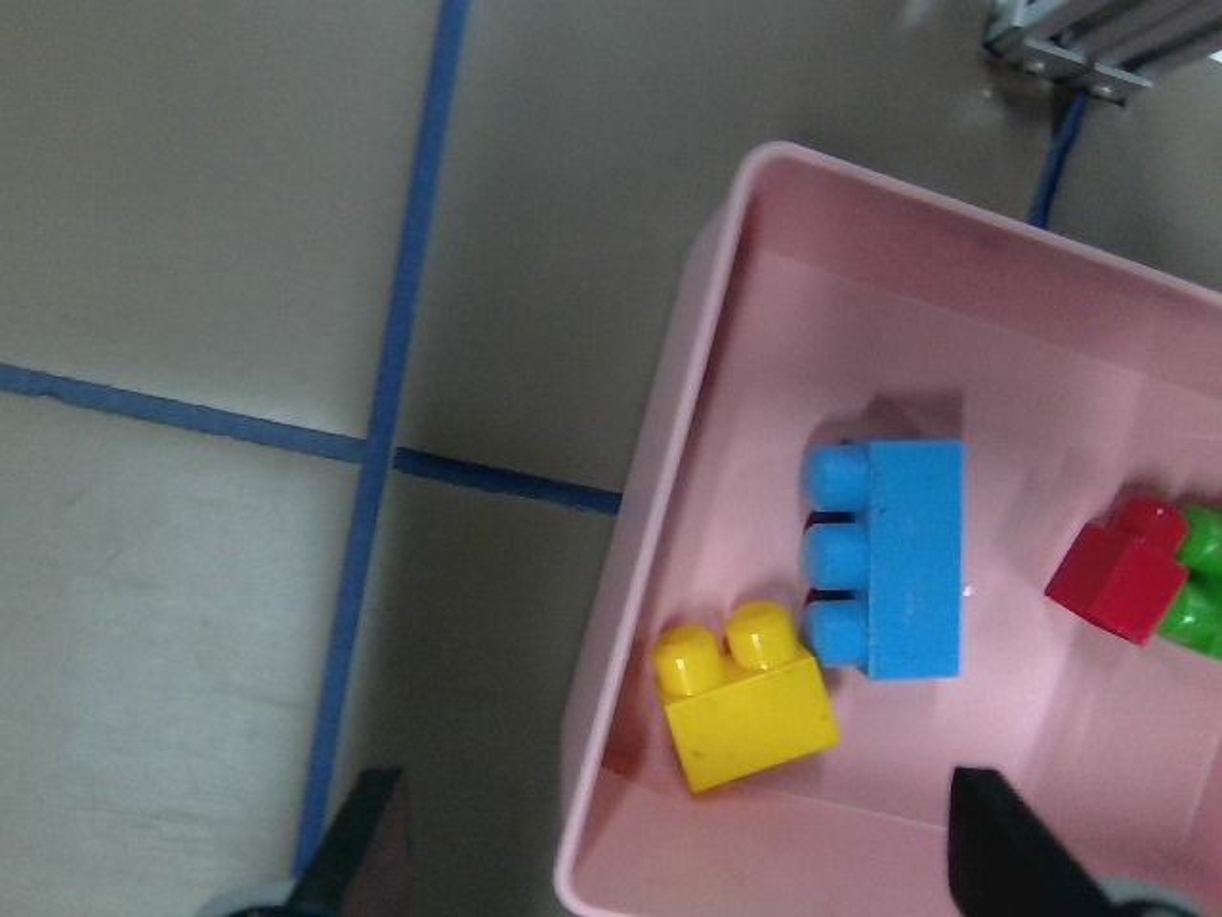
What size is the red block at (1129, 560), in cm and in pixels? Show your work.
True size ≈ 5.8 cm
Opposite edges: (1092, 621), (1166, 503)
Size in pixels = √((1166 − 1092)² + (621 − 503)²) = 139 px
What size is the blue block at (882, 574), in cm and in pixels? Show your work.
True size ≈ 9.4 cm
Opposite edges: (882, 442), (882, 679)
Size in pixels = 679 − 442 = 237 px
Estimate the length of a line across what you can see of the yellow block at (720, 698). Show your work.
True size ≈ 6.3 cm
Opposite edges: (667, 716), (815, 667)
Size in pixels = √((815 − 667)² + (716 − 667)²) = 156 px
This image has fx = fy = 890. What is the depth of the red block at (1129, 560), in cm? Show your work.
Distance = focal length × true size / size in pixels = 890 × 5.8 / 139 = 37.1 cm
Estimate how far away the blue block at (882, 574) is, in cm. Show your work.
Distance = focal length × true size / size in pixels = 890 × 9.4 / 237 = 35.3 cm
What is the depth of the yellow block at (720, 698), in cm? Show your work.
Distance = focal length × true size / size in pixels = 890 × 6.3 / 156 = 35.9 cm
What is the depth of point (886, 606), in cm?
34.8
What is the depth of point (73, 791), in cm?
35.9
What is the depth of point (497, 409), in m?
0.35
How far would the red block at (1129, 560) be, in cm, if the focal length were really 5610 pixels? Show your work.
Distance = focal length × true size / size in pixels = 5610 × 5.8 / 139 = 234.1 cm
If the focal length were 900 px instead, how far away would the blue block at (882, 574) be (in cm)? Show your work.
Distance = focal length × true size / size in pixels = 900 × 9.4 / 237 = 35.7 cm
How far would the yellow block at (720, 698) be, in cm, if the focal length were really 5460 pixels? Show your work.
Distance = focal length × true size / size in pixels = 5460 × 6.3 / 156 = 220.5 cm
